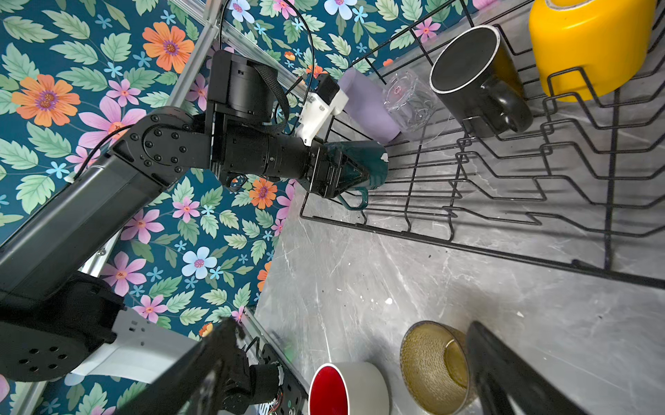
The way the glossy black mug at pixel [476, 85] must go, vertically in the frame, to land at the dish rack at pixel [550, 196] is down.
For horizontal centring in the image, the dish rack at pixel [550, 196] has to move to the left.
the on-screen vertical direction for getting the dish rack at pixel [550, 196] to the yellow mug at pixel [594, 35] is up
Looking at the image, the dark green mug at pixel [368, 154] is positioned relative to the glossy black mug at pixel [476, 85] in this vertical direction: down.
To bring the yellow mug at pixel [594, 35] to the horizontal middle of the image, push it to the left.
